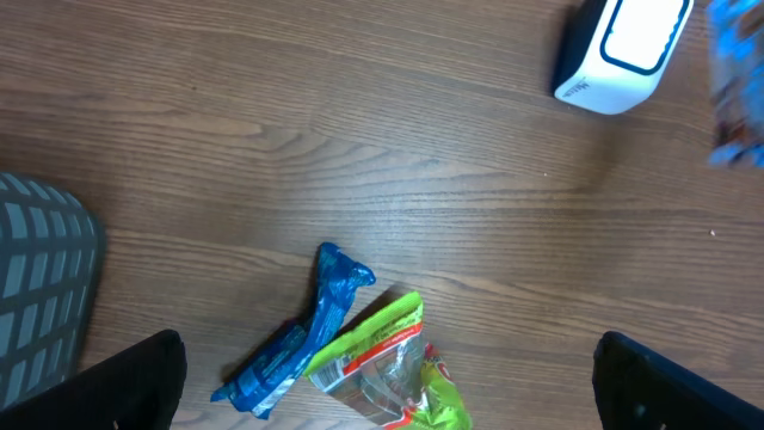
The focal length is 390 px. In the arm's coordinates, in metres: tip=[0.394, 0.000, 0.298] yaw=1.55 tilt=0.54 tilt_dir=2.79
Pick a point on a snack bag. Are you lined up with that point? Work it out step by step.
Snack bag: pixel (375, 369)
Spot straight below the gripper: (326, 265)
Offset right in the picture ≈ 0.044 m
Offset up in the picture ≈ -0.090 m
Picture right, in the arm's axes = (cos(yaw), sin(yaw)) = (cos(1.55), sin(1.55)) = (0.021, 1.000)
Picture up, in the arm's axes = (-sin(yaw), cos(yaw)) = (-1.000, 0.021)
Move = offset right × picture right + offset up × picture up = 0.044 × (0.021, 1.000) + (-0.090) × (-1.000, 0.021) = (0.091, 0.042) m
Goal = tip + move = (0.394, 0.000) + (0.091, 0.042) = (0.485, 0.042) m
Distance to move = √(0.091² + 0.042²) = 0.100 m
Lined up (within 0.02 m)? 0.100 ≥ 0.02, so no
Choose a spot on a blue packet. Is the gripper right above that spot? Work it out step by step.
Blue packet: pixel (258, 386)
Spot straight below the gripper: (326, 265)
Offset right in the picture ≈ -0.058 m
Offset up in the picture ≈ -0.106 m
Picture right, in the arm's axes = (cos(yaw), sin(yaw)) = (cos(1.55), sin(1.55)) = (0.021, 1.000)
Picture up, in the arm's axes = (-sin(yaw), cos(yaw)) = (-1.000, 0.021)
Move = offset right × picture right + offset up × picture up = -0.058 × (0.021, 1.000) + (-0.106) × (-1.000, 0.021) = (0.105, -0.060) m
Goal = tip + move = (0.394, 0.000) + (0.105, -0.060) = (0.499, -0.060) m
Distance to move = √(0.105² + (-0.060)²) = 0.121 m
Lined up (within 0.02 m)? 0.121 ≥ 0.02, so no
